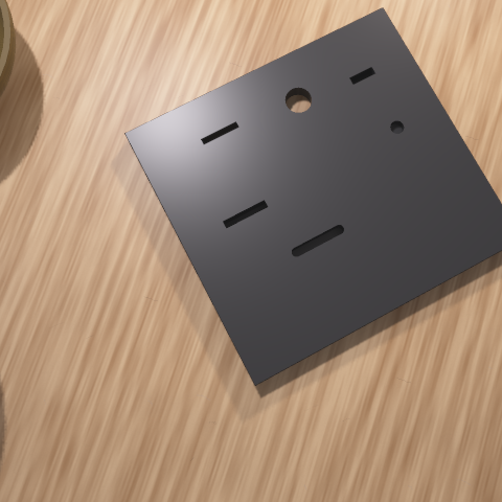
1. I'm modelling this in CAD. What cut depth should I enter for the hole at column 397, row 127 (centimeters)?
0.5
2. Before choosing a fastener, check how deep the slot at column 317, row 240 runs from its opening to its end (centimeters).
0.8
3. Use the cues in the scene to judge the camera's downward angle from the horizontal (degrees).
80
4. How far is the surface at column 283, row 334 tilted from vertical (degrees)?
90
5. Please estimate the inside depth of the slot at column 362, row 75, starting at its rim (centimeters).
0.9
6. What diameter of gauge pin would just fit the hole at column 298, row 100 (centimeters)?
1.6
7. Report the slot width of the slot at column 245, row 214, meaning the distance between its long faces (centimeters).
0.5
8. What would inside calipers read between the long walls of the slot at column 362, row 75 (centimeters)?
0.5
